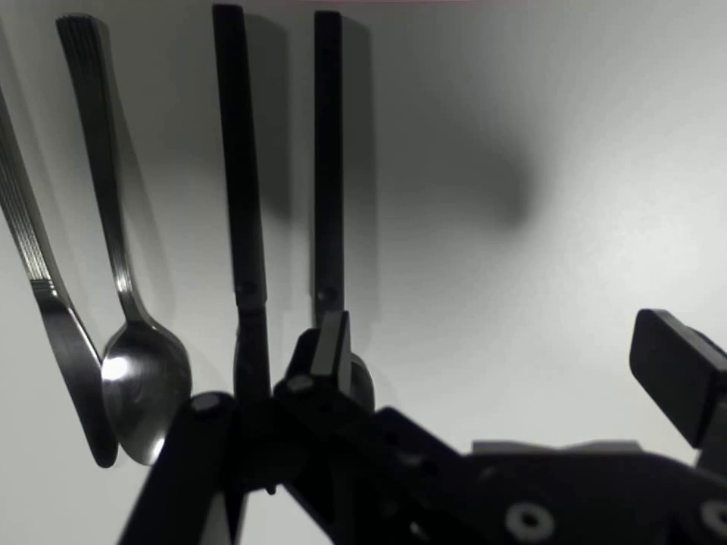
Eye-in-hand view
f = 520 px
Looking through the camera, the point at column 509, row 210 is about 203 millimetres away.
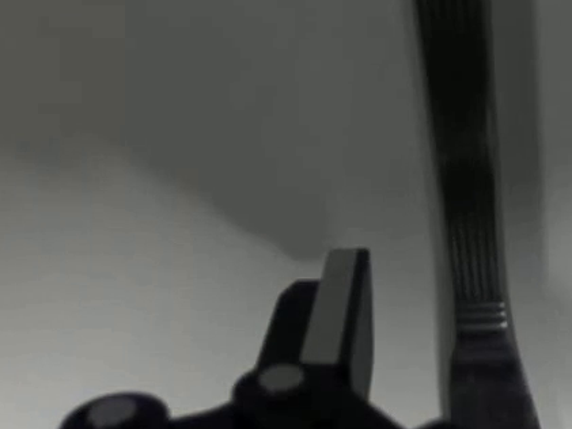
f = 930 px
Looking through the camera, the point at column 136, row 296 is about 182 millimetres away.
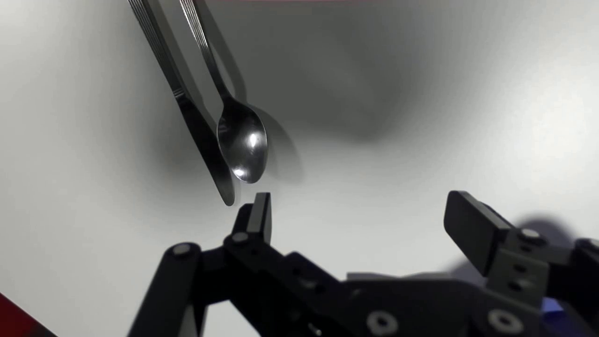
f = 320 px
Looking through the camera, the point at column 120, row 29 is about 248 millimetres away.
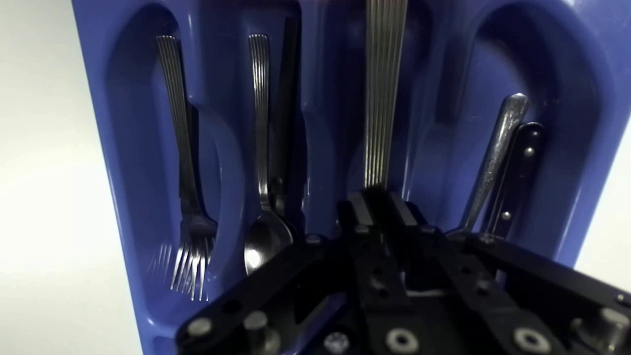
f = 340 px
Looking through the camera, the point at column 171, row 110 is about 239 millimetres away.
